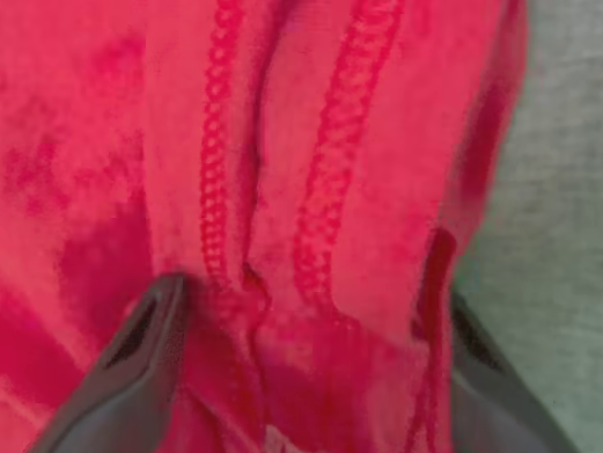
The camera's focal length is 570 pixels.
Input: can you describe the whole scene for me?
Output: a pinkish-red piece of fabric with rows of stitching lies folded across most of the view. it rests on a grey-green surface that shows on the right. two dark, blurry gripper fingers reach in from the bottom corners.
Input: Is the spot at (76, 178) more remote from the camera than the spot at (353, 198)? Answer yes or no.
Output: yes
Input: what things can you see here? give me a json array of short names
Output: ["red stitched fabric", "grey-green surface", "left gripper finger", "right gripper finger"]
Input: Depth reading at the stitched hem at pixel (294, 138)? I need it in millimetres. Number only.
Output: 90
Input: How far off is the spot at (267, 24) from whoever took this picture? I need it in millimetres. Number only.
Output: 88
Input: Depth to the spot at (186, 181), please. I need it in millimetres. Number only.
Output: 96
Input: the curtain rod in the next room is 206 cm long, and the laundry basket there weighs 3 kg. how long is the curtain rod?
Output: the curtain rod is 206 cm long.
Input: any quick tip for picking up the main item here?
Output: pinch a thick fold gently
